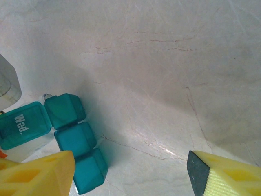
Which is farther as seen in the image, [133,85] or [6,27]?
[6,27]

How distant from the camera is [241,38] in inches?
3.33

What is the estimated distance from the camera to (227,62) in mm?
90

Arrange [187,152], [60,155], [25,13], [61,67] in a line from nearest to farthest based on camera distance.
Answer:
[60,155] → [187,152] → [61,67] → [25,13]

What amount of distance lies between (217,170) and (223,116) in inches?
1.61

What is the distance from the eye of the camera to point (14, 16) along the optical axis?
212mm

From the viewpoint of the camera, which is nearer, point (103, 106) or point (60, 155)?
point (60, 155)

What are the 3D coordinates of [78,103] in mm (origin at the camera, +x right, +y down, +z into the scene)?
(-48, 5, 153)

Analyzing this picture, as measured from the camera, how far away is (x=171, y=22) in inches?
4.07

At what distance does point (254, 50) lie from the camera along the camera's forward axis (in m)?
0.083

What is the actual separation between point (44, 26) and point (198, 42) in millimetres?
168

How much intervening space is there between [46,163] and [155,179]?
9.2 centimetres

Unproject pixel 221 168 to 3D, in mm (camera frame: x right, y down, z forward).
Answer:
(40, 30, 68)

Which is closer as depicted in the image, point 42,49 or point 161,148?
point 161,148

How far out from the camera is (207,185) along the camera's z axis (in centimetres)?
7.1

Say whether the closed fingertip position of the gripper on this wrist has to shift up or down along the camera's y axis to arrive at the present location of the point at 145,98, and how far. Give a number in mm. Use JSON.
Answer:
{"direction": "up", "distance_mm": 35}

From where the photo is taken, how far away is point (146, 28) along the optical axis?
11.3 cm

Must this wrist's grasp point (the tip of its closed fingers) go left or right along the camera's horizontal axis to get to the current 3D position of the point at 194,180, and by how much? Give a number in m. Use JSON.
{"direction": "right", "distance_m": 0.033}

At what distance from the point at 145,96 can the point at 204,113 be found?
0.142ft

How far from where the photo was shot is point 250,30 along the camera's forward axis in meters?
0.082

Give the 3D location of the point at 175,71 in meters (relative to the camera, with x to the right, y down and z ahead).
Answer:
(0.032, -0.018, 0.107)

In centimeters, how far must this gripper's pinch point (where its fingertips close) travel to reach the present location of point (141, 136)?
4.1

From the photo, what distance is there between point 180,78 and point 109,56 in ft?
0.205

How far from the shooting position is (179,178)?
0.120 metres

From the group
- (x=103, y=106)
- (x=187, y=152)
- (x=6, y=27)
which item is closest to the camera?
(x=187, y=152)

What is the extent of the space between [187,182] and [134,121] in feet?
0.196

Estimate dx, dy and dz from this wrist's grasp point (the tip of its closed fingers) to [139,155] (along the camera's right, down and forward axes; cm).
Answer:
(0.8, 1.3, 4.4)
